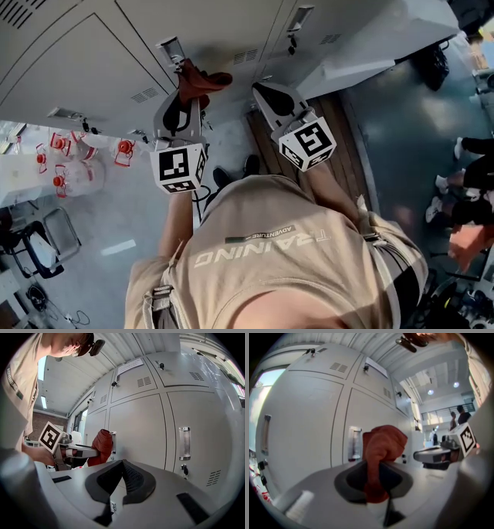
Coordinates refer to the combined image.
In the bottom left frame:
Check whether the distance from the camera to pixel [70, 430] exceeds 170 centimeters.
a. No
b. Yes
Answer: b
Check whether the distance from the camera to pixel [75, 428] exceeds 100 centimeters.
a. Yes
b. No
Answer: a
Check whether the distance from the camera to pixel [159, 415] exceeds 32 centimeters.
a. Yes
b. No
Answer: b
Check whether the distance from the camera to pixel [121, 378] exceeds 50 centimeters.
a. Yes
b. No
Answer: b
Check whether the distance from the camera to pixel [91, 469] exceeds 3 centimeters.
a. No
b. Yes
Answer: b
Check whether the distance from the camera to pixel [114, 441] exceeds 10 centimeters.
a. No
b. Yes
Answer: b
